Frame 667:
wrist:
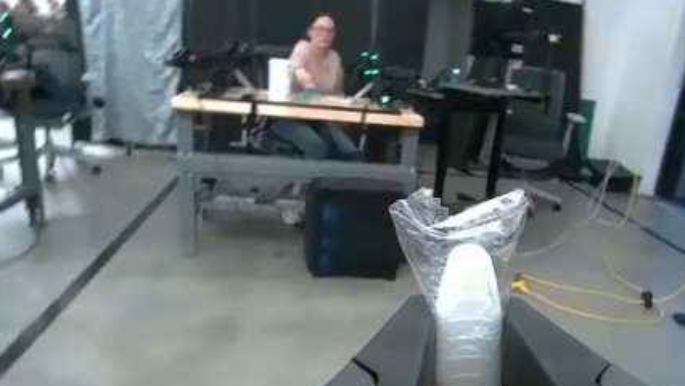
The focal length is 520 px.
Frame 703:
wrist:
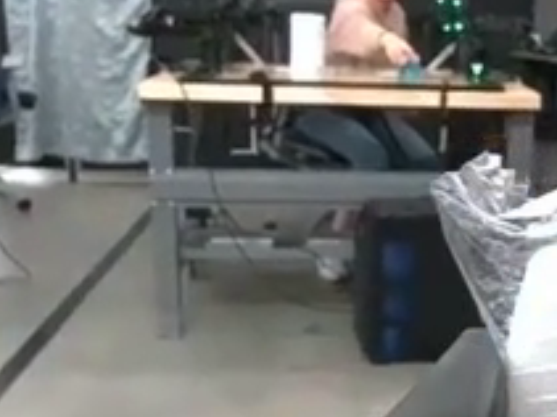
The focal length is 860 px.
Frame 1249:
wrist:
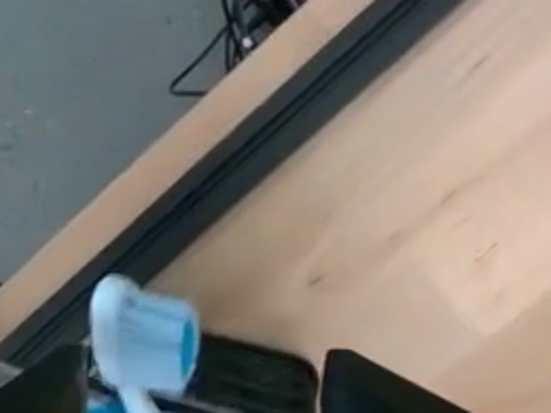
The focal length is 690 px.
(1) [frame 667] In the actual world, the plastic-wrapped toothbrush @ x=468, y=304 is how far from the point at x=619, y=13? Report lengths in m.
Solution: 5.58 m
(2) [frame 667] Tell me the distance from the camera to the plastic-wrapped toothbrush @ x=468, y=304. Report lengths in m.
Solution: 0.10 m
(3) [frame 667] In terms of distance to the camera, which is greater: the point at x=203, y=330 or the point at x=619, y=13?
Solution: The point at x=619, y=13
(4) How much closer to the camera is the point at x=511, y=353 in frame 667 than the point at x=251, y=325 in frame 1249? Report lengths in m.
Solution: 0.18 m
